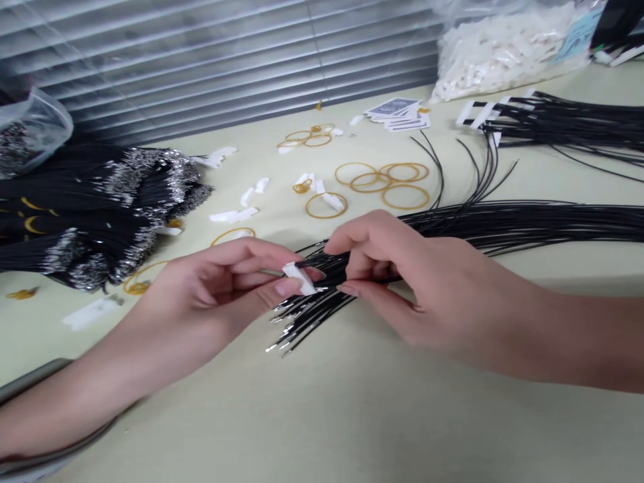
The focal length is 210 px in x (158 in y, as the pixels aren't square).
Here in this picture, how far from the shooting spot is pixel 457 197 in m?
0.18

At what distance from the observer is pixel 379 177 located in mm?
224

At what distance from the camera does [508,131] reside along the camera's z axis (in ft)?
0.69

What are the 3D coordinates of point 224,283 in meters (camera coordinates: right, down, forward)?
(-0.063, 0.036, 0.144)

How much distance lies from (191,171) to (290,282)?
27.7 cm

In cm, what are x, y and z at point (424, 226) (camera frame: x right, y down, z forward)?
(8.1, -1.6, 15.9)

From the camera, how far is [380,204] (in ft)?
0.65

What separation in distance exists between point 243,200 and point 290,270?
0.15 meters

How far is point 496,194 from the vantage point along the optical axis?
0.17 meters

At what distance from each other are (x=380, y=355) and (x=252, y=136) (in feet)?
1.44

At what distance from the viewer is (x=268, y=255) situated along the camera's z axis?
131 mm

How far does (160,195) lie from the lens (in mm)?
247

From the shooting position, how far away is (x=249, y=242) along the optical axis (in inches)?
5.10

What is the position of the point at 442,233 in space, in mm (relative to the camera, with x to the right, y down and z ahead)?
(90, -8, 150)

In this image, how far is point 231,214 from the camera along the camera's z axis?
0.747 feet

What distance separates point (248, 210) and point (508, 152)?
281 millimetres
